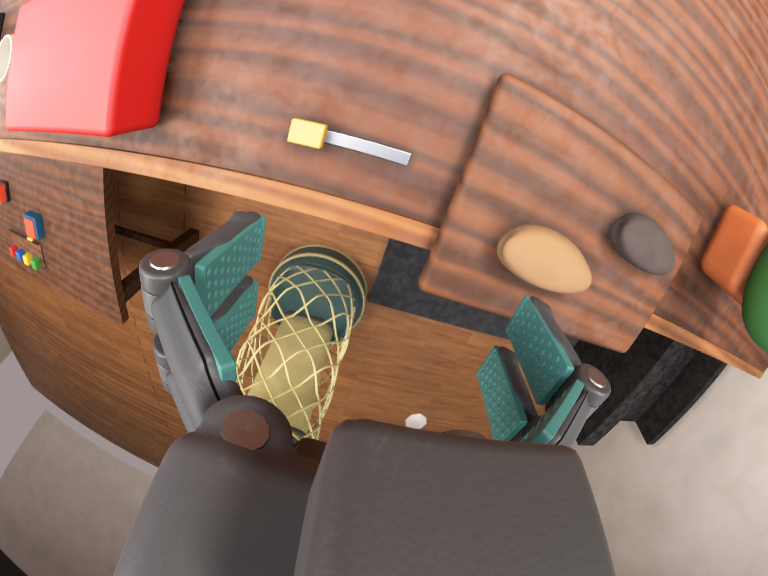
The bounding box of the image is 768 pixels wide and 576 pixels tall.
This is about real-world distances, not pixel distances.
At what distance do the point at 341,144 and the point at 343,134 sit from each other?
0.049 feet

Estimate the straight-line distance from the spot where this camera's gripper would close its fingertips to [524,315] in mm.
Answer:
60

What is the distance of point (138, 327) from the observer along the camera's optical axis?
219.6 cm

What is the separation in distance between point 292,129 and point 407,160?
0.17 metres

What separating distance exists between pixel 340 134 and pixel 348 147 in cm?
2.2

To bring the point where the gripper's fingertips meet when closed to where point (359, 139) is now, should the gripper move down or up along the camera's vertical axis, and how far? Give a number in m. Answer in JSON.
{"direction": "up", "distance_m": 0.217}

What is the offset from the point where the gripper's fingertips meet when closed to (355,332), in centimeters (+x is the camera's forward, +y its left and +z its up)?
(193.1, 18.8, -28.5)

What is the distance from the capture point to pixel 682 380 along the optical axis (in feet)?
5.36

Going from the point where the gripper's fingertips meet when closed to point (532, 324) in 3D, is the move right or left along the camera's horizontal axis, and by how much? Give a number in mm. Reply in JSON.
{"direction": "right", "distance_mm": 59}

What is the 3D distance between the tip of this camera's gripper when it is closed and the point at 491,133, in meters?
0.35

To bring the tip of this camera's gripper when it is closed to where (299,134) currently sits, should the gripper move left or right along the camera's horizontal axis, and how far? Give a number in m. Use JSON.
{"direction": "left", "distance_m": 0.117}

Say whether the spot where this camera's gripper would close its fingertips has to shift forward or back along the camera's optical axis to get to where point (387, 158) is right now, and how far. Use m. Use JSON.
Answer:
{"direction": "forward", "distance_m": 0.291}

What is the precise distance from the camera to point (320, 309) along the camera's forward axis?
171.5cm

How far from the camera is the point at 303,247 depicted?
172.2 centimetres

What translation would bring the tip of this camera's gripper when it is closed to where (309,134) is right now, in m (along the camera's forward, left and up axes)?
(0.255, 0.102, 0.217)

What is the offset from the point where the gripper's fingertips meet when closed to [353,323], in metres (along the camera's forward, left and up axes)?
(1.643, 0.173, -0.193)

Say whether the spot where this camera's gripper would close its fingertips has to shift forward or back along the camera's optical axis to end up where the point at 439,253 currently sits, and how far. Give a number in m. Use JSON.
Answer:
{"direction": "forward", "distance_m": 0.329}

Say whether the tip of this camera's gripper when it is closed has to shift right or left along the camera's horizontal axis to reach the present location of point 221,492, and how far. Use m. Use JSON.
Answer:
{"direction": "left", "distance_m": 0.023}

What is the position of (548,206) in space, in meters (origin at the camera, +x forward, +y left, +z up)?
(0.419, -0.245, 0.121)

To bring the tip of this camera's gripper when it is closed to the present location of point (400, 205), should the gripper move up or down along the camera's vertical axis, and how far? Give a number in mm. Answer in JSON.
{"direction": "up", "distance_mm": 133}
